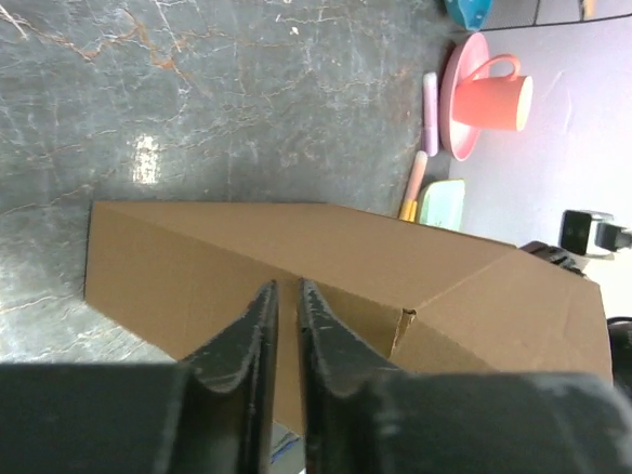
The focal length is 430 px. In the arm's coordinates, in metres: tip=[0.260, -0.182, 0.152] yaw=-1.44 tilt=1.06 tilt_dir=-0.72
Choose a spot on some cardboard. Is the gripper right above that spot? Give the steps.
Cardboard: at (445, 301)
Where the gripper would land: (287, 288)
Error right in the image ≈ 0.027 m
Error up in the image ≈ -0.003 m
Image right, in the arm's axes = (cos(yaw), sin(yaw)) = (cos(-1.44), sin(-1.44)) = (0.130, -0.991)
Image up, in the arm's axes = (-sin(yaw), cos(yaw)) = (0.991, 0.130)
Move = error right × image right + error up × image up = 0.027 × (0.130, -0.991) + (-0.003) × (0.991, 0.130) = (0.001, -0.027) m
New position = tip + move = (0.260, -0.182) + (0.001, -0.027) = (0.261, -0.209) m
Distance to move = √(0.001² + (-0.027)²) = 0.027 m
Lined up (within 0.02 m)? 0.027 ≥ 0.02, so no
